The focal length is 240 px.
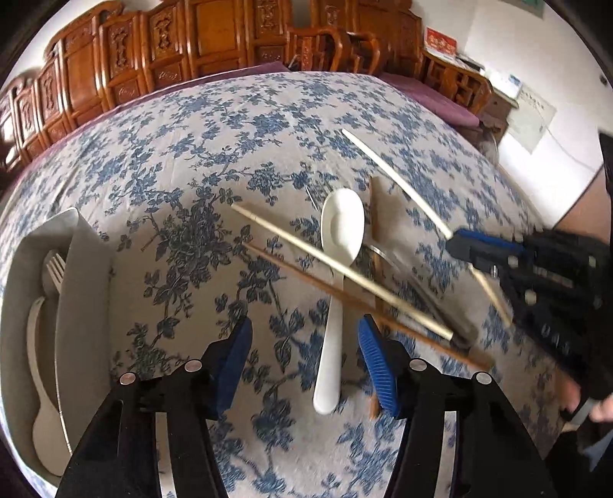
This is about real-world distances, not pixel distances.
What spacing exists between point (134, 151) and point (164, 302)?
0.812ft

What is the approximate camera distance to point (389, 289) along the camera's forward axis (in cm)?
16.1

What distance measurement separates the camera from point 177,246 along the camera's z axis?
0.166 m

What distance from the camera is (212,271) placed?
0.158 meters

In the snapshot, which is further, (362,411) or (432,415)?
(362,411)

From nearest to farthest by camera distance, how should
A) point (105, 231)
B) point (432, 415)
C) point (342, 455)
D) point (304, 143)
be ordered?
point (432, 415), point (342, 455), point (105, 231), point (304, 143)

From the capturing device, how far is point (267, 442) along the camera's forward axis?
10.4 centimetres

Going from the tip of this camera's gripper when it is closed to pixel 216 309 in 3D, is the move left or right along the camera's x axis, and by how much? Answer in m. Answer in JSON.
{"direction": "left", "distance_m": 0.058}

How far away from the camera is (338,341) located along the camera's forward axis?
13.2 centimetres

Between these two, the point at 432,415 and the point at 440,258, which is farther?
the point at 440,258

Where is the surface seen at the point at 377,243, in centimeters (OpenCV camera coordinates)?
(5.6, -1.4, 17.9)

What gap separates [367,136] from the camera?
27.1 centimetres

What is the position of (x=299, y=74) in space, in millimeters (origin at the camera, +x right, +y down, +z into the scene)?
(-17, -435, 422)

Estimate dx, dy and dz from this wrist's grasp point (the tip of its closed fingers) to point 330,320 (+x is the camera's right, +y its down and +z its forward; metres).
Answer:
(0.015, 0.002, 0.012)

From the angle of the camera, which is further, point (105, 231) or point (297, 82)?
point (297, 82)

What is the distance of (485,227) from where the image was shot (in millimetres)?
207

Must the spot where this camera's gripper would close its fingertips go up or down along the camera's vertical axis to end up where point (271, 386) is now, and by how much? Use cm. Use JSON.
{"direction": "down", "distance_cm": 3.8}

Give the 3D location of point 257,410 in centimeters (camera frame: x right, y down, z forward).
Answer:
(-2.8, 8.7, 11.4)

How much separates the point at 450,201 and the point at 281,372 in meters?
0.238

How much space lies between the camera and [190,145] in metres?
0.239

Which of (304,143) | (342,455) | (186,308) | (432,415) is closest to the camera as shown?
(432,415)

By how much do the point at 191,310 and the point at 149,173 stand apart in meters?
0.179

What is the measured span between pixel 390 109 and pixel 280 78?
0.811 ft

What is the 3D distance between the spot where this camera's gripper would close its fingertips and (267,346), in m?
0.029

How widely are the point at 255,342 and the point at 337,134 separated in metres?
0.257

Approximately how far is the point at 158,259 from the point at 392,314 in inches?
7.05

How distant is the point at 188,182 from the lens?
0.204 m
